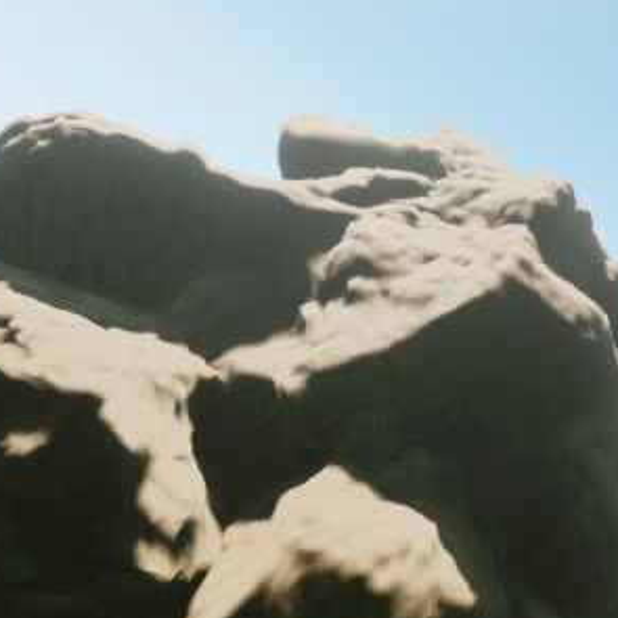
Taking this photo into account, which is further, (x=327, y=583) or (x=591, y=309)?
(x=591, y=309)

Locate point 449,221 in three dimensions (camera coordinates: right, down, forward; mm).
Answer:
(11530, -7148, 52987)

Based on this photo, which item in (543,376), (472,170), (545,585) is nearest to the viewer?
(545,585)

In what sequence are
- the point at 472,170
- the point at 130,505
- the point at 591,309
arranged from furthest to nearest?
the point at 472,170 → the point at 591,309 → the point at 130,505

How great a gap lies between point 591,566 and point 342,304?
66.7 feet

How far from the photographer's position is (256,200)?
163ft

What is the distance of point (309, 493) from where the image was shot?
31.4m

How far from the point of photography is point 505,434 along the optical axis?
40.0 m

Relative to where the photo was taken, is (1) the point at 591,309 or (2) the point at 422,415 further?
(1) the point at 591,309

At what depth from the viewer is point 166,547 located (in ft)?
91.7

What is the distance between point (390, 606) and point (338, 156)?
154 ft

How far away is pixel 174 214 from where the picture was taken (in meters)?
50.9

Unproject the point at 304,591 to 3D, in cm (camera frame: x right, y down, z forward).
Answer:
(19, 1065, 2806)

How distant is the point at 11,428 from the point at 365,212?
30.0 meters

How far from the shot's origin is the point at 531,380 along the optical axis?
39.4 meters

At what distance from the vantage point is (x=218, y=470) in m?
36.4

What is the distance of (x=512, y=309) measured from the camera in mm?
41185

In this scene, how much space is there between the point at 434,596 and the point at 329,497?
239 inches

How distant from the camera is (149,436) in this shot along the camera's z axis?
2822 cm

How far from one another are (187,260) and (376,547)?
2883cm

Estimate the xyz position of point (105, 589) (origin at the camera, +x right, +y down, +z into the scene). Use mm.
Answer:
(-7507, 10751, 30362)

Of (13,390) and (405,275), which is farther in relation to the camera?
(405,275)

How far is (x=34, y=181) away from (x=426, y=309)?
2918 centimetres
